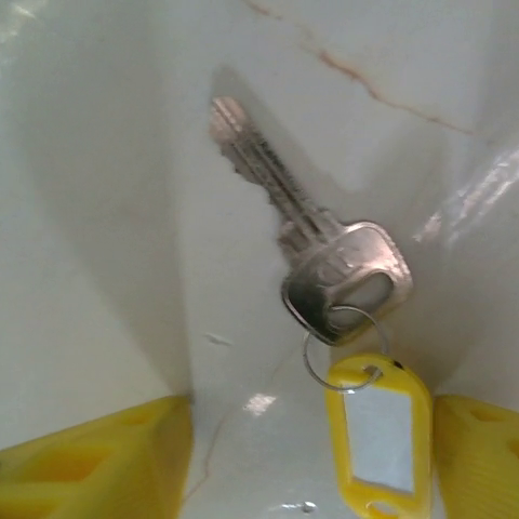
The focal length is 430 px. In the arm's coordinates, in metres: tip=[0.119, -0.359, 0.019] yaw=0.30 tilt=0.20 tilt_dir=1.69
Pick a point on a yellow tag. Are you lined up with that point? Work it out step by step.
Yellow tag: at (381, 438)
Going straight down, the gripper lands at: (310, 411)
Error right in the image: about 0.015 m
Error up in the image: about -0.003 m
Image right, in the arm's axes = (cos(yaw), sin(yaw)) = (cos(0.30), sin(0.30)) = (0.955, 0.296)
Image up, in the arm's axes = (-sin(yaw), cos(yaw)) = (-0.296, 0.955)
Move = error right * image right + error up * image up = 0.015 * (0.955, 0.296) + (-0.003) * (-0.296, 0.955) = (0.015, 0.002) m
Goal = tip + move = (0.119, -0.359) + (0.015, 0.002) = (0.134, -0.357) m
Distance to move = sqrt(0.015^2 + 0.002^2) = 0.015 m
Lined up (within 0.02 m)? 0.015 < 0.02, so yes
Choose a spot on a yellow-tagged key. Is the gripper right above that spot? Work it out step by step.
Yellow-tagged key: at (319, 254)
Going straight down, the gripper lands at: (310, 411)
Error right in the image: about 0.003 m
Error up in the image: about 0.036 m
Image right, in the arm's axes = (cos(yaw), sin(yaw)) = (cos(0.30), sin(0.30)) = (0.955, 0.296)
Image up, in the arm's axes = (-sin(yaw), cos(yaw)) = (-0.296, 0.955)
Move = error right * image right + error up * image up = 0.003 * (0.955, 0.296) + 0.036 * (-0.296, 0.955) = (-0.008, 0.035) m
Goal = tip + move = (0.119, -0.359) + (-0.008, 0.035) = (0.111, -0.324) m
Distance to move = sqrt((-0.008)^2 + 0.035^2) = 0.036 m
Lined up (within 0.02 m)? 0.036 >= 0.02, so no
